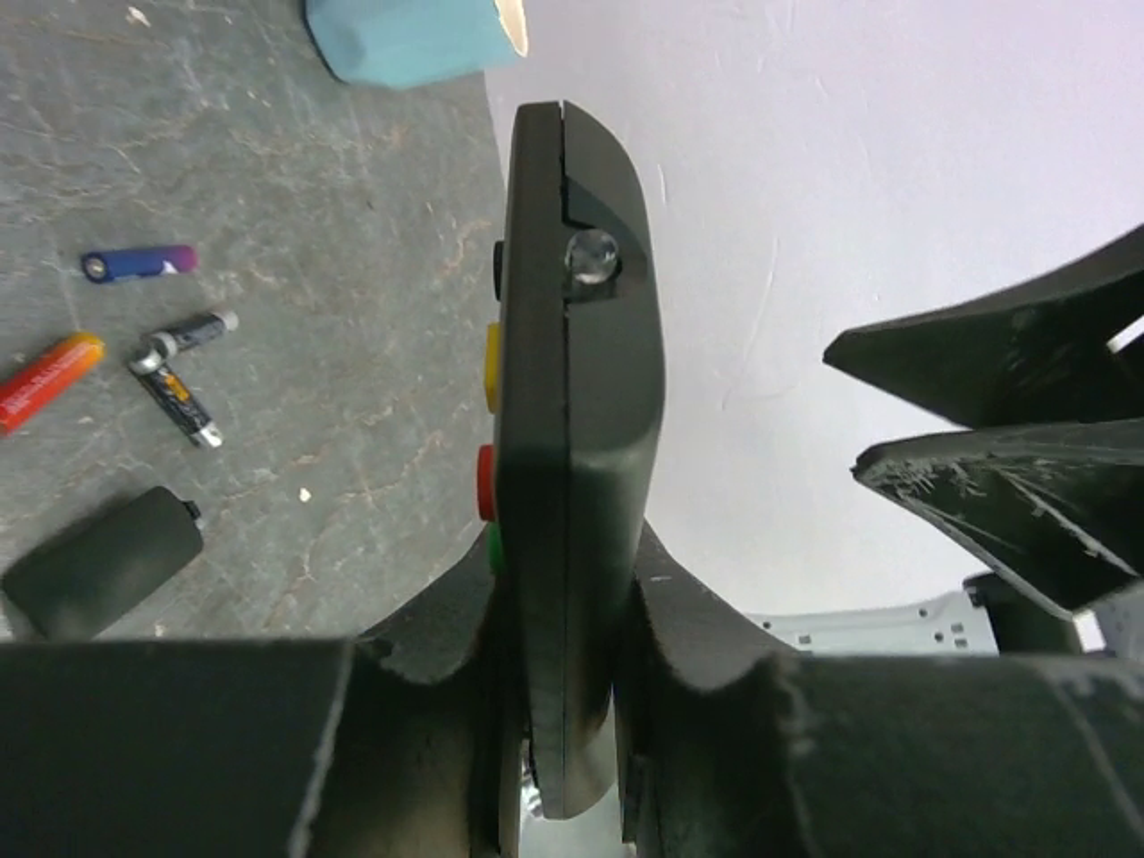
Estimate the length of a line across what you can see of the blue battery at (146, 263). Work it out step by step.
Physical size ~ 4.1 cm
Endpoints: (83, 268), (197, 260)
Size in pixels = sqrt((197 - 83)**2 + (268 - 260)**2) = 114 px
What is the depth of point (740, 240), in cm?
75.5
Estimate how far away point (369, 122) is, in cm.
45.3
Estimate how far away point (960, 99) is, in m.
0.70
